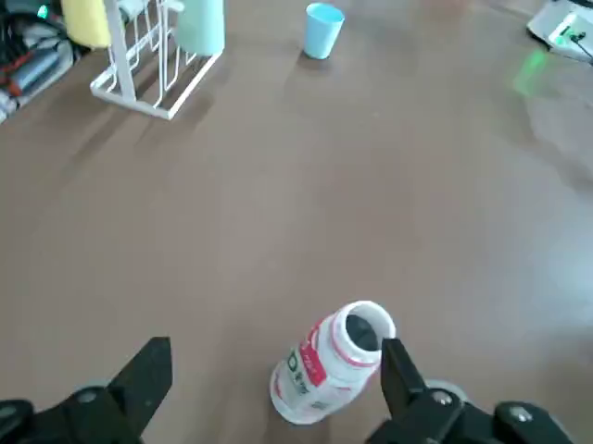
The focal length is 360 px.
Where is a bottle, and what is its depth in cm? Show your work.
Location: (324, 362)
Edges: (306, 338), (361, 390)
Size in the image = sqrt((361 - 306)**2 + (390 - 338)**2) = 76 px
Actual size ~ 5.2 cm
Depth = focal length * actual size / size in the image = 360 * 5.2 / 76 = 24.6 cm
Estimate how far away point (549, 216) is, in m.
0.624
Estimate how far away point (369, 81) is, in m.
0.754
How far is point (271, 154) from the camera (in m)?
0.569
